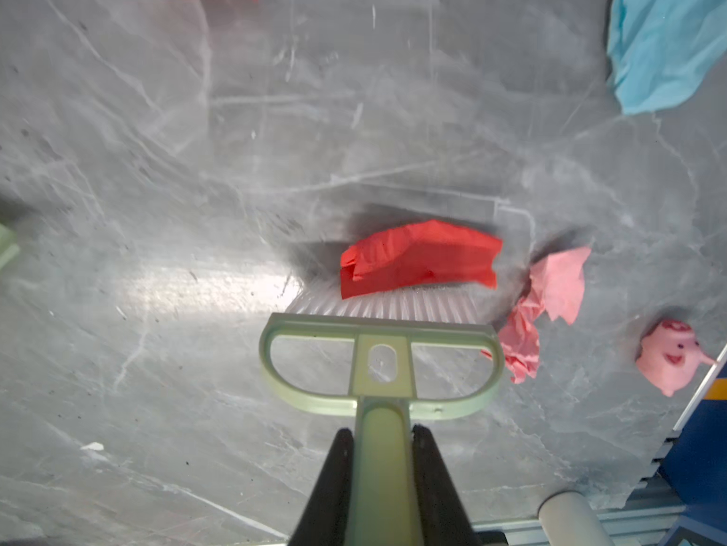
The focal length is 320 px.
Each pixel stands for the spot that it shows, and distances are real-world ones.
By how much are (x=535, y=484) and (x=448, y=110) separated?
0.317m

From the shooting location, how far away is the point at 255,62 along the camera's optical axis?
138 mm

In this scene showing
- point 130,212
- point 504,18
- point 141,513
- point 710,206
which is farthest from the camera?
point 141,513

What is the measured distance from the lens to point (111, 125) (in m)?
0.145

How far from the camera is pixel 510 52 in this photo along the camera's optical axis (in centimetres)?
14.1

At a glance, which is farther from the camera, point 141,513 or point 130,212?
point 141,513

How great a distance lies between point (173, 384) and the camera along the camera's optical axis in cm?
20.8

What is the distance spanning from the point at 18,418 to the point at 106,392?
56 mm

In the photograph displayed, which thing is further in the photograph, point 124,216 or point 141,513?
point 141,513

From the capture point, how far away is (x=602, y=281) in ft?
0.654

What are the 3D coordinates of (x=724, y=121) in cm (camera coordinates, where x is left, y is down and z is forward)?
(-20.1, -7.8, 16.1)

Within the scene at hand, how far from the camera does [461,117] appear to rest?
152 millimetres

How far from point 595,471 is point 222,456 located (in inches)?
12.95

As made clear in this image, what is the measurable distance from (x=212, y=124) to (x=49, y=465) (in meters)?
0.245

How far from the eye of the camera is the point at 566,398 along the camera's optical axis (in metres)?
0.245

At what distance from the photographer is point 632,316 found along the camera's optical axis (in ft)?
0.702

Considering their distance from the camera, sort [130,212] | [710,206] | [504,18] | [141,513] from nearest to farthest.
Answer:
[504,18] → [130,212] → [710,206] → [141,513]

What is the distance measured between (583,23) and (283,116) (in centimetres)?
14.5

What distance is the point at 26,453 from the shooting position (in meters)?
0.223

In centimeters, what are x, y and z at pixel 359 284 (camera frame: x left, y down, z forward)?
(0.2, 0.5, 16.6)

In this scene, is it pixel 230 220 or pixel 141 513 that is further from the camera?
pixel 141 513

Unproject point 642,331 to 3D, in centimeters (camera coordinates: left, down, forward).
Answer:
(-20.6, 4.0, 22.1)

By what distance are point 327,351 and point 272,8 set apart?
0.548 feet
